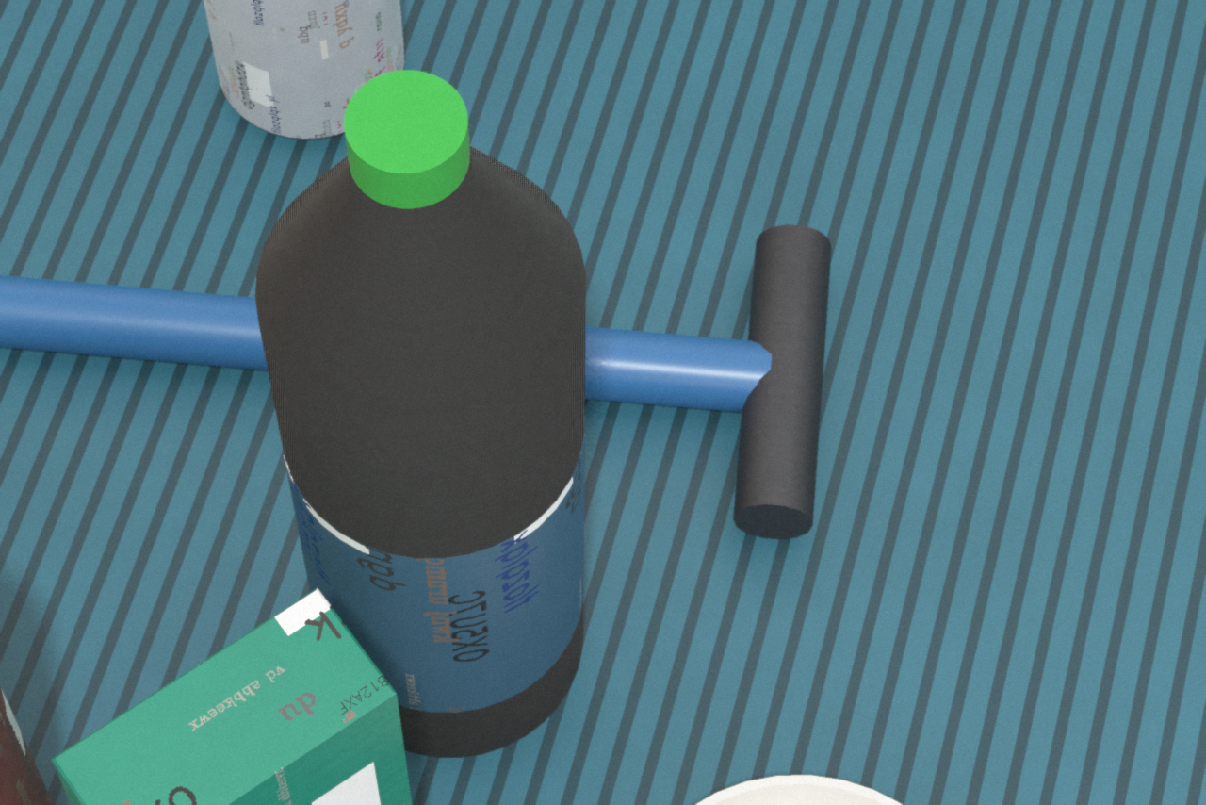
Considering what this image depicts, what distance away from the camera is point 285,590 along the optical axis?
989 millimetres

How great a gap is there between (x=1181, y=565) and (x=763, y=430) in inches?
5.92

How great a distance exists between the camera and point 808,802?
923 mm

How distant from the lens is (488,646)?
0.886m

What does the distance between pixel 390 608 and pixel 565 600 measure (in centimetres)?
6.8

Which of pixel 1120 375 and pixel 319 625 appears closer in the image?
pixel 319 625

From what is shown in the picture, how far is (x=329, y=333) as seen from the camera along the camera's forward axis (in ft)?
2.452

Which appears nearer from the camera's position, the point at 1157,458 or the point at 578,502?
the point at 578,502

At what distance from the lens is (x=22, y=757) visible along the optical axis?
2.775 ft

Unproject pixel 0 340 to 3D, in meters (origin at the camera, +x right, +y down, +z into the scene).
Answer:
(-0.210, -0.021, 1.017)

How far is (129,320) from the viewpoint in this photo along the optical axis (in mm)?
1010

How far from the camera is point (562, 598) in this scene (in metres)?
0.898

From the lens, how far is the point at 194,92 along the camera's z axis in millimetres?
1084

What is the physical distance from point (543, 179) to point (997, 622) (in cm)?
23.4

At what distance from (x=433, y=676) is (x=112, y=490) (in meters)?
0.167

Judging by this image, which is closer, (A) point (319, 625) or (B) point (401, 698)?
(A) point (319, 625)

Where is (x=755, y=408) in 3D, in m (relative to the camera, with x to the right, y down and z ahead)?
(0.052, 0.002, 0.998)
